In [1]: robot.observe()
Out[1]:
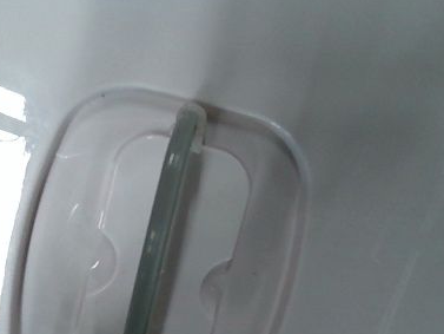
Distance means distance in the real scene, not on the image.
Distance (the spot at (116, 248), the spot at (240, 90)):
7.5 cm.
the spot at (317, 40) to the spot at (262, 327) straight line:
11.2 cm.
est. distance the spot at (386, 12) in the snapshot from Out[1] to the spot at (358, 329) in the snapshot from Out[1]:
12.3 cm.
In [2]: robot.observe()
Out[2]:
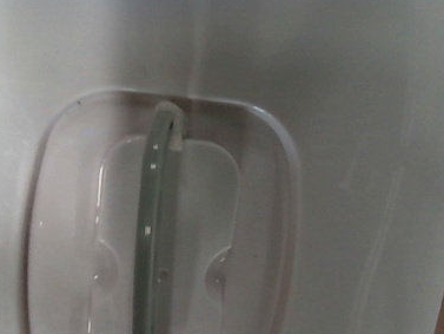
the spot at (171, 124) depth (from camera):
18.6 cm.
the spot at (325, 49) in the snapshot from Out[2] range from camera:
20.1 cm.
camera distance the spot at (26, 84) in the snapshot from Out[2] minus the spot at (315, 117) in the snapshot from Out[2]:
-2.8 cm.
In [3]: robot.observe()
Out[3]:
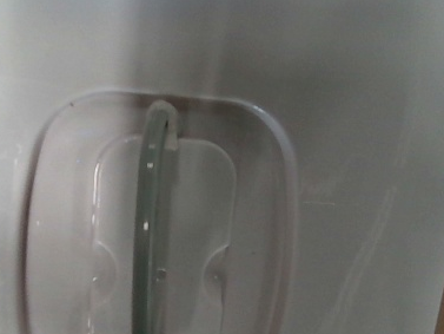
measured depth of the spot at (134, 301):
17.2 cm.
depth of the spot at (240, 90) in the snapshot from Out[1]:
17.2 cm.
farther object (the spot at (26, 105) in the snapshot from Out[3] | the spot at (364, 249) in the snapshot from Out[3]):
The spot at (364, 249) in the snapshot from Out[3].
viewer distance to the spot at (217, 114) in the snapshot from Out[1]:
17.3 cm.
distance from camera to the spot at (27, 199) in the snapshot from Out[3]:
17.9 cm.
